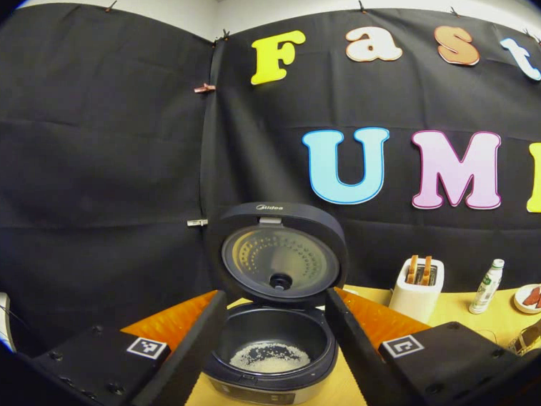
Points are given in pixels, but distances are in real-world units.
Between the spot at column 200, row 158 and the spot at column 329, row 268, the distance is 91 cm.
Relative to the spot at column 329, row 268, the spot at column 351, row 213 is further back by 45 cm.
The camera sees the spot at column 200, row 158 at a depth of 106 cm.
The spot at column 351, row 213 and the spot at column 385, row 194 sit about 15 cm from each other.
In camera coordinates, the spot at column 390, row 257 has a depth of 75 cm.
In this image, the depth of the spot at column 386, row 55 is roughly 64 cm.
